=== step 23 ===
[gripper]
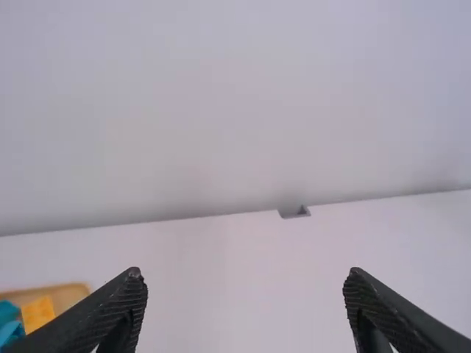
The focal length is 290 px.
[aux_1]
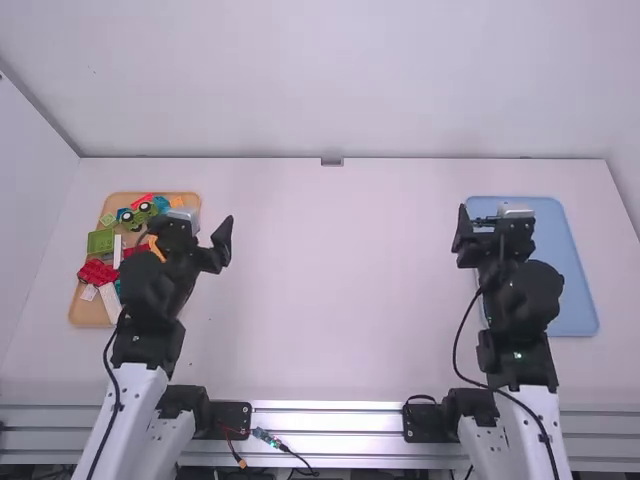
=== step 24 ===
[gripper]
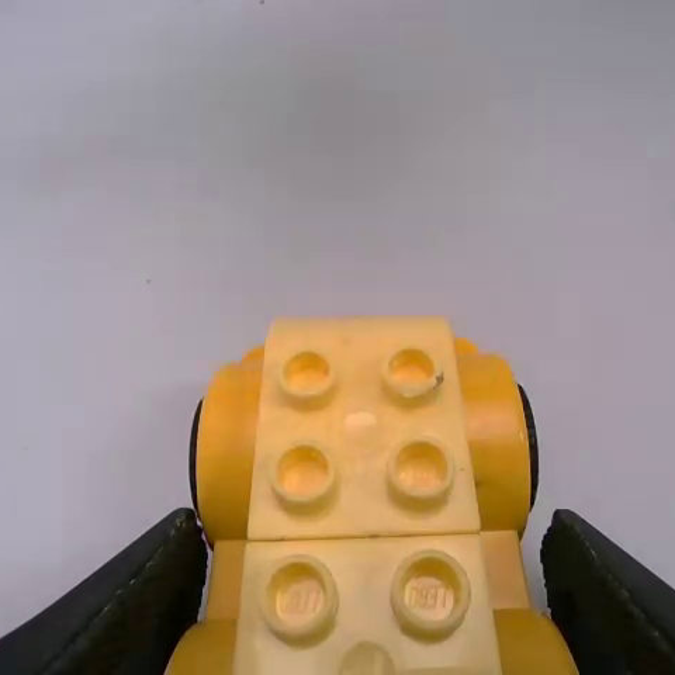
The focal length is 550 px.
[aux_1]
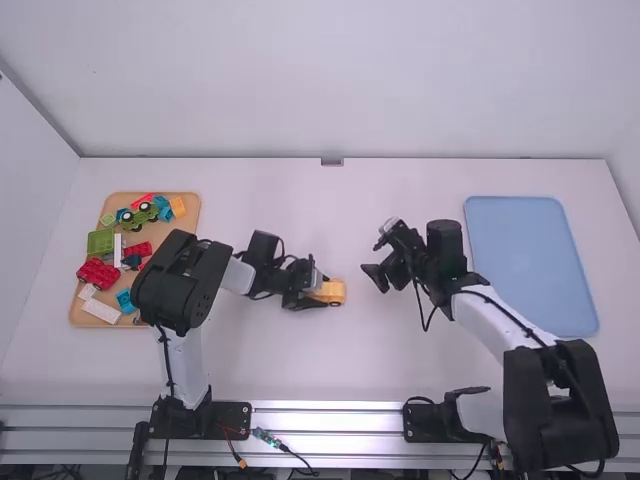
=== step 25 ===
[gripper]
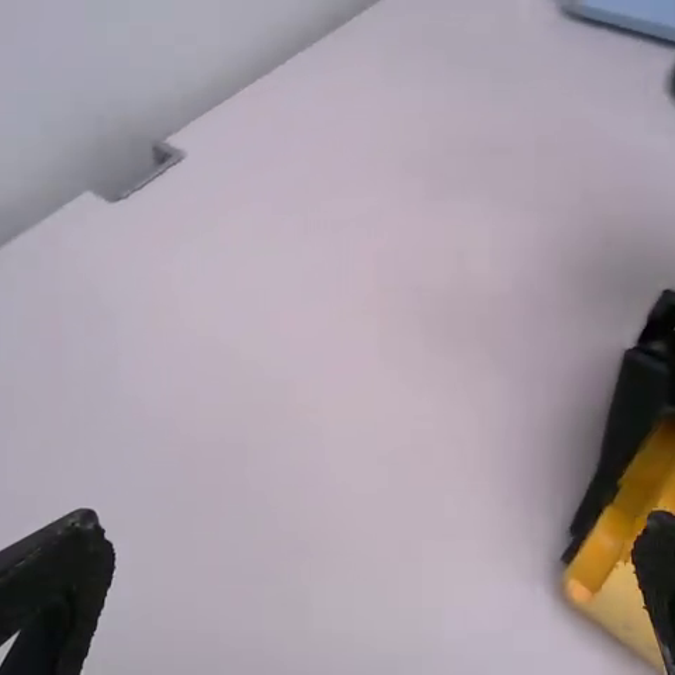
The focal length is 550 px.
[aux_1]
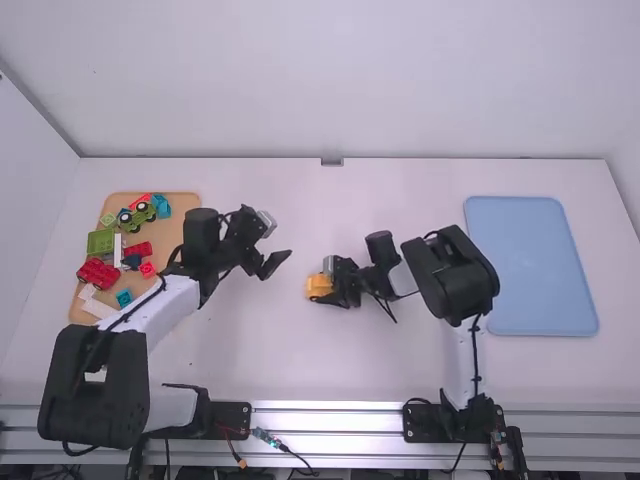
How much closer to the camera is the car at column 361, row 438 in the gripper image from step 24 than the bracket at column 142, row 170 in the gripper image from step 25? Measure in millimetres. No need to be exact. 318 millimeters
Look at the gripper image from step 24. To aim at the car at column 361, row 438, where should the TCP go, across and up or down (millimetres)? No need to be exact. left 1 millimeter; up 22 millimeters
